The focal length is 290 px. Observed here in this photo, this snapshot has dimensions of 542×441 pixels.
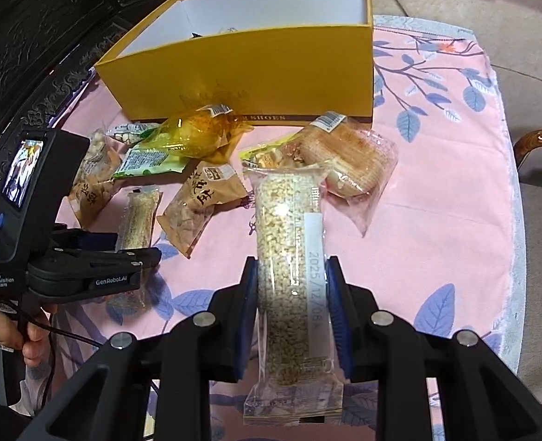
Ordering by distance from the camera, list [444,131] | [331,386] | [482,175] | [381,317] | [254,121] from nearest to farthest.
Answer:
[381,317] < [331,386] < [482,175] < [444,131] < [254,121]

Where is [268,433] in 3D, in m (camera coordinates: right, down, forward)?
(-0.006, 0.161, 0.170)

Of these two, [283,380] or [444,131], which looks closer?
[283,380]

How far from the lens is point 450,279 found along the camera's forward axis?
0.188 meters

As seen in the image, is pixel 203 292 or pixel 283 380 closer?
pixel 283 380

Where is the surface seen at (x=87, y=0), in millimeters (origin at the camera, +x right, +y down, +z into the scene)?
(-412, -447, 374)

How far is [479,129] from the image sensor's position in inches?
9.31

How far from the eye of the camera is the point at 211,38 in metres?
0.211

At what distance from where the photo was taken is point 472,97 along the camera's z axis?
25.8 cm

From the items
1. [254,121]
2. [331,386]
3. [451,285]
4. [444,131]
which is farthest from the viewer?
[254,121]

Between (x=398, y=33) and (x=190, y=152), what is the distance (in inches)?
14.92

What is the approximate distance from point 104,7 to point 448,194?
0.730 m

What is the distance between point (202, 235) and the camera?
0.261 m

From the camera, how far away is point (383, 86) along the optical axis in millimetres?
297

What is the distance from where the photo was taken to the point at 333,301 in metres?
0.097

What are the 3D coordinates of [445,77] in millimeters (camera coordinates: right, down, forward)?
(224, -181, 283)

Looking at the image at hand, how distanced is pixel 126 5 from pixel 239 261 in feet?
2.018

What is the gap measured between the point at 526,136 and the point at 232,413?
0.650 meters

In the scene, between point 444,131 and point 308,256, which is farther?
point 444,131

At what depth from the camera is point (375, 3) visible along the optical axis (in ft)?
1.242

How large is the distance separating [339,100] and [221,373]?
24.8 cm

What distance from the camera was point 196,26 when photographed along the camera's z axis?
0.418 meters

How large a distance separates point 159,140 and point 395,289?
0.281 m
